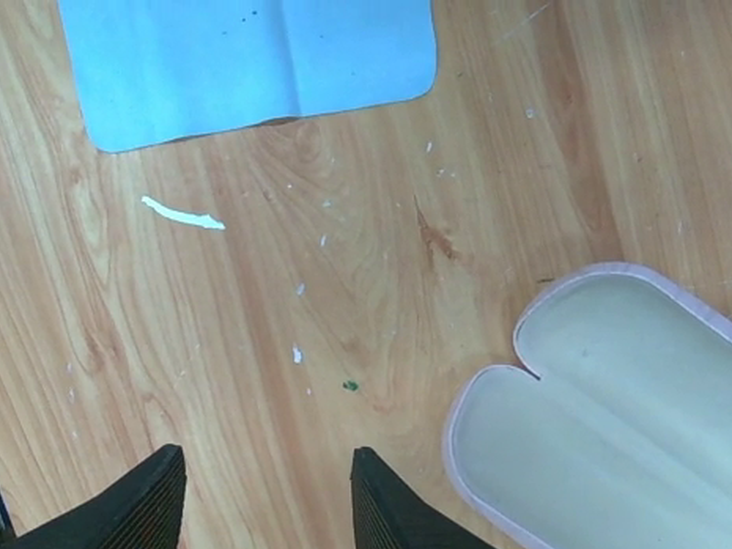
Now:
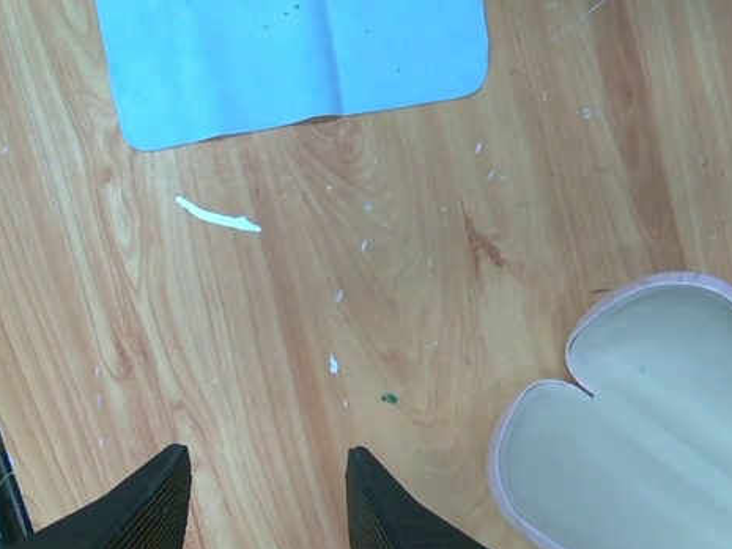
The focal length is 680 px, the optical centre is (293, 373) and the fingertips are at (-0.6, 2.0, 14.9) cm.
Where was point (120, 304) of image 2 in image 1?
[90, 301]
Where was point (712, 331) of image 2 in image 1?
[646, 316]
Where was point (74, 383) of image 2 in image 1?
[48, 378]
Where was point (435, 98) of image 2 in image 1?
[387, 100]
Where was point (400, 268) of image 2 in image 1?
[358, 261]
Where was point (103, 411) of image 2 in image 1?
[76, 404]
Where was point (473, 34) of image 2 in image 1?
[422, 38]
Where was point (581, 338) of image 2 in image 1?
[527, 325]
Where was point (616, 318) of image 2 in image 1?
[558, 306]
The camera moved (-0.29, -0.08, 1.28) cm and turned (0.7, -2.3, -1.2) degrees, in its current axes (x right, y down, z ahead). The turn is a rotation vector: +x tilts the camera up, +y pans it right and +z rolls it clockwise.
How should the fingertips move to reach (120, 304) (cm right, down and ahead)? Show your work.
Same point in image 1: (90, 301)
Lens distortion: small
With the camera's turn undone = (90, 301) rotated by (-0.7, 2.3, 1.2) degrees = (121, 306)
Parallax in y = 306 - 304 = 2 px, too small to triangulate
Depth by eye ≈ 26.4 cm
Right of the camera = (x - centre x) * depth / focal length = (120 - 293) * 26.4 / 680 = -6.7 cm
Down from the camera = (y - centre y) * depth / focal length = (304 - 373) * 26.4 / 680 = -2.7 cm
Offset = (right, down, depth) - fingertips = (-6.7, -2.7, 26.4) - (-0.6, 2.0, 14.9) = (-6.1, -4.7, 11.5) cm
Would the fingertips close on that exact spot? no
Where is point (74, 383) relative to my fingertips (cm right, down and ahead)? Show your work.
Same point in image 1: (48, 378)
Lens distortion: small
With the camera's turn undone = (48, 378) rotated by (-0.7, 2.3, 1.2) degrees = (78, 381)
Parallax in x = 78 - 74 = 4 px, too small to triangulate
Depth by eye ≈ 26.9 cm
Right of the camera = (x - centre x) * depth / focal length = (74 - 293) * 26.9 / 680 = -8.7 cm
Down from the camera = (y - centre y) * depth / focal length = (383 - 373) * 26.9 / 680 = 0.4 cm
Offset = (right, down, depth) - fingertips = (-8.7, 0.4, 26.9) - (-0.6, 2.0, 14.9) = (-8.1, -1.6, 12.0) cm
Would the fingertips close on that exact spot? no
